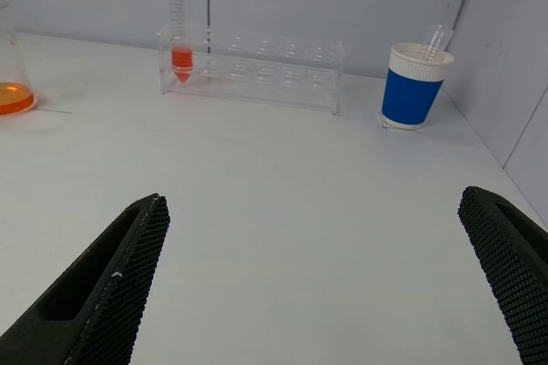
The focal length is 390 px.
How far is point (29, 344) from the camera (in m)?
0.07
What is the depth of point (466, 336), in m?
0.26
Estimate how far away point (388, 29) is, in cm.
63.0
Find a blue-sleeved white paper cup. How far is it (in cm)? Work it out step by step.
Position in the image: (417, 75)
Edges: (400, 128), (421, 59)
Size in pixels = √((421 − 400)² + (128 − 59)²) = 72 px
Actual size ≈ 8.7 cm
Depth = focal length × actual size ÷ size in pixels = 390 × 8.7 ÷ 72 = 47.1 cm
